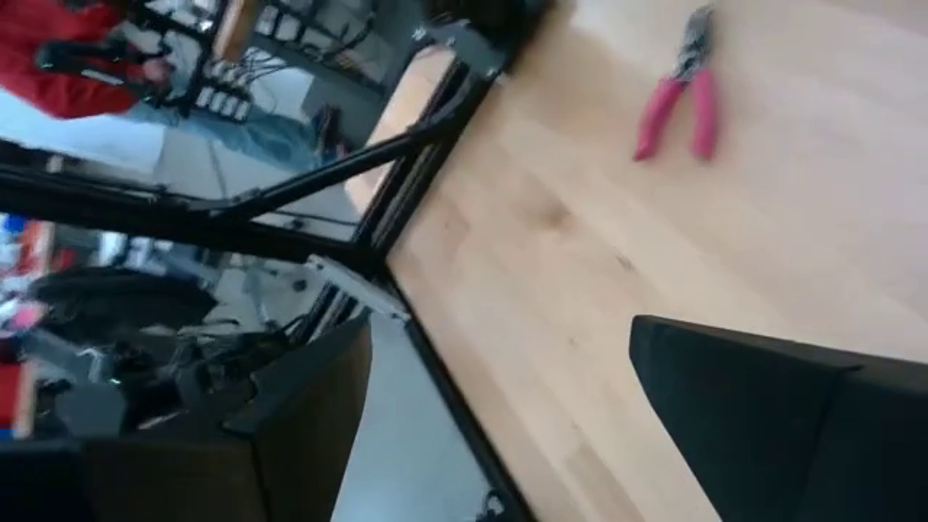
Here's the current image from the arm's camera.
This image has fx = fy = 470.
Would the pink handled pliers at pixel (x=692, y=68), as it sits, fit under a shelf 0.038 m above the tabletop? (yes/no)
yes
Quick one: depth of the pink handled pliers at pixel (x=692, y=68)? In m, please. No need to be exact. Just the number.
0.39
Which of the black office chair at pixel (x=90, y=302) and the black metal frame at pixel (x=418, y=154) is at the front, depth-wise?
black metal frame
